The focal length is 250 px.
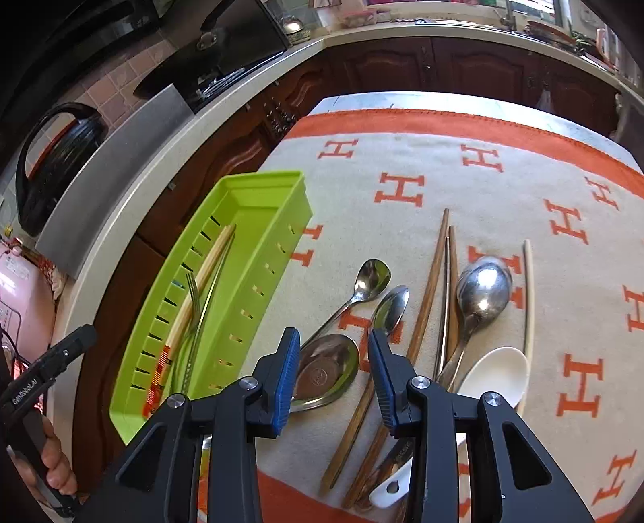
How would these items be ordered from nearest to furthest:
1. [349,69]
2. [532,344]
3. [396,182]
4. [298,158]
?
[532,344], [396,182], [298,158], [349,69]

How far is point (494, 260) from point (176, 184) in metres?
0.422

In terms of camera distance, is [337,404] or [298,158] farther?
[298,158]

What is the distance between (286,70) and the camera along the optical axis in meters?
0.441

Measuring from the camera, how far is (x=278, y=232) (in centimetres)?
19.2

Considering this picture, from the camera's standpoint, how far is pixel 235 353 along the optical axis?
172mm

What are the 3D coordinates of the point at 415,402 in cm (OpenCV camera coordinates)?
(2.8, 4.2, 7.1)

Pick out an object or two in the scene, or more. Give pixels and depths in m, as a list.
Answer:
- wide steel spoon [328,369]: 0.159 m
- white spoon [495,374]: 0.125 m
- tray [258,190]: 0.243 m

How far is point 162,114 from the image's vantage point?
27.6 cm

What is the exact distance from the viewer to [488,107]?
10.47 inches

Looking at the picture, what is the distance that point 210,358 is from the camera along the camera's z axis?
146mm

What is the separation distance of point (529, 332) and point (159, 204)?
45.6 centimetres

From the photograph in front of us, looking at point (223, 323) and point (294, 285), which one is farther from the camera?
point (294, 285)

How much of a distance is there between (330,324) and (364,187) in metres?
0.141

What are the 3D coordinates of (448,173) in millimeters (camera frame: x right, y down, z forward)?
(117, -104, 215)

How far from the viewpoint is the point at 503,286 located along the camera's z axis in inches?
5.54

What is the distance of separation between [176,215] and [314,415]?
0.358 meters

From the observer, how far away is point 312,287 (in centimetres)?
19.8
